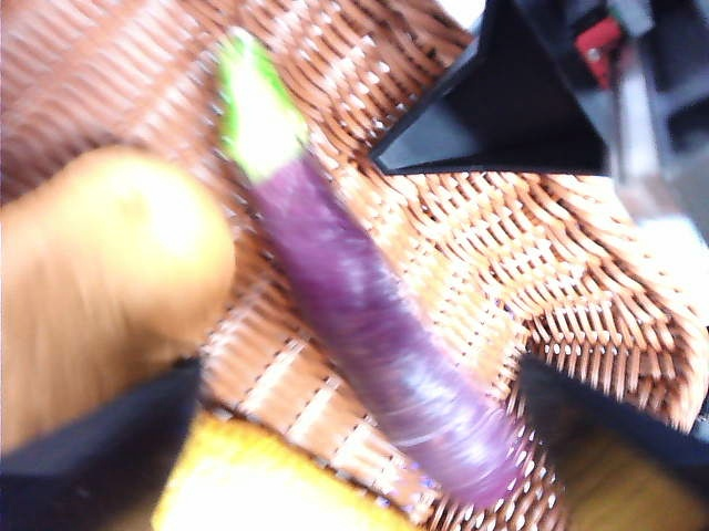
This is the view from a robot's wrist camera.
**Question:** Is the glossy purple eggplant near (377, 333) less than 0.02 m from the gripper's fingertips? Reply YES or NO.
**Answer:** NO

